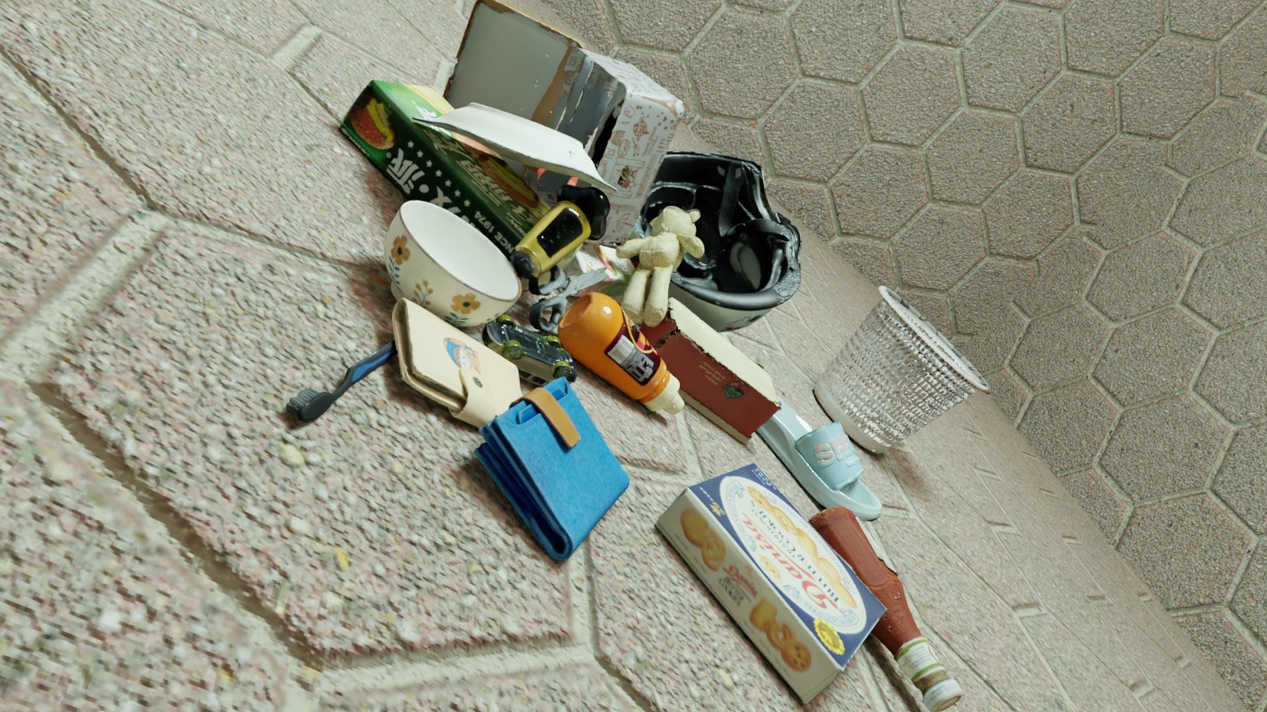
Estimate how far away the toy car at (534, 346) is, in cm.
75.2
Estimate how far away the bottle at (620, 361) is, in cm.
87.5
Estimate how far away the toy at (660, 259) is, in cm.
100.0
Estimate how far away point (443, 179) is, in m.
0.874
